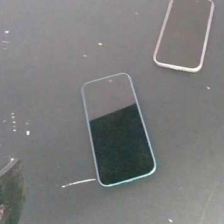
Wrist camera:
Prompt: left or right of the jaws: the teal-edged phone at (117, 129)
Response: left

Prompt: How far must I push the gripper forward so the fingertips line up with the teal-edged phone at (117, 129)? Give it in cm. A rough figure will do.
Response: about 20 cm

